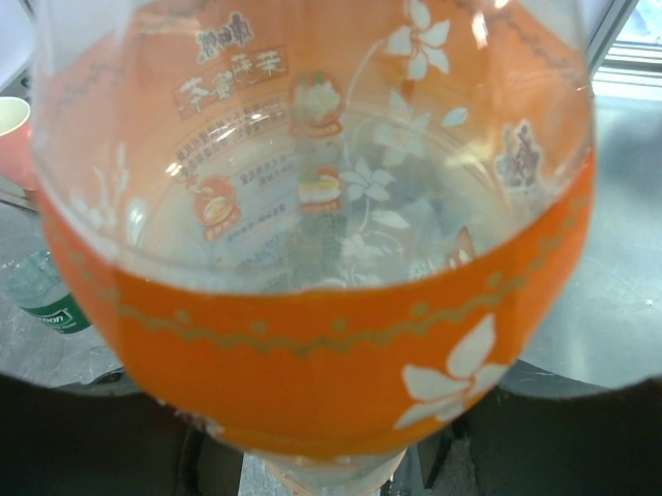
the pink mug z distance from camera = 0.483 meters
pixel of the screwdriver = Can't see any screwdriver
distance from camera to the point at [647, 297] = 0.482 meters
